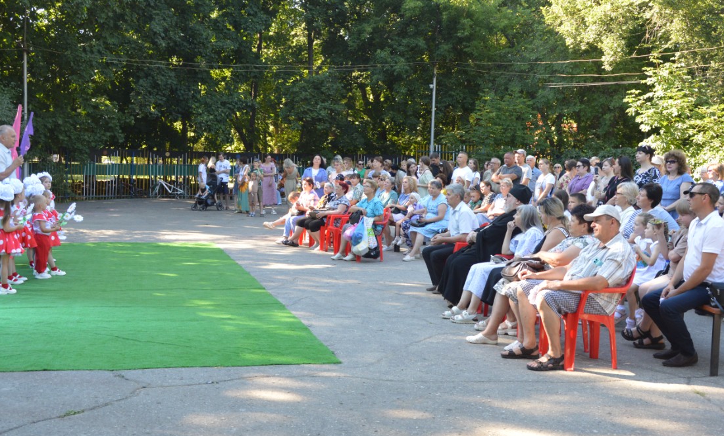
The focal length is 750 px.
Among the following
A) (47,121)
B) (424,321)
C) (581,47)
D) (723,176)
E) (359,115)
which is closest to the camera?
(424,321)

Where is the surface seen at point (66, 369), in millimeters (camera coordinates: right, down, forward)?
(-2196, 1123, 5588)

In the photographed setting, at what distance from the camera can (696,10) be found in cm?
2782

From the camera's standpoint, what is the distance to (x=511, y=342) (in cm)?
687

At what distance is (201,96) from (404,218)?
19.4 m

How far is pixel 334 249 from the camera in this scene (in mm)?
13034

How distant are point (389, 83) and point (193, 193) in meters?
10.9

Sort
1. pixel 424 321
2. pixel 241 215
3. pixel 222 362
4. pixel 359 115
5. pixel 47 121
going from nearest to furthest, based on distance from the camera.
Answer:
pixel 222 362
pixel 424 321
pixel 241 215
pixel 47 121
pixel 359 115

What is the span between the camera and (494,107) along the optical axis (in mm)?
32627

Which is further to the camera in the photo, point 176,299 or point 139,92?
point 139,92

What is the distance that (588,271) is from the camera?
20.1ft

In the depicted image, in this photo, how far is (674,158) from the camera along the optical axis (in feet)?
32.8

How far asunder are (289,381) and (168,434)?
127 centimetres

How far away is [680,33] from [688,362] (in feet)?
84.0

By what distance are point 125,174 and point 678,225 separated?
24.3m

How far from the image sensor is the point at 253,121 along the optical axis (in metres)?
37.6

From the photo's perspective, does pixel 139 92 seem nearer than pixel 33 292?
No

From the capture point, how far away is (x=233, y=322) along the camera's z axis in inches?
292

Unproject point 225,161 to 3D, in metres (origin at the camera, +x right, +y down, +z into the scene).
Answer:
(-4.34, -1.80, 23.89)

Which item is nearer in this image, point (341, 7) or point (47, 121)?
point (47, 121)

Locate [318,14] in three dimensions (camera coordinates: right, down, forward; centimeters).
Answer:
(-203, -959, 3533)

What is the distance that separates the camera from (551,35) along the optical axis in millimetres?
33741

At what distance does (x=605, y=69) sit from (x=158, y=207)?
776 inches
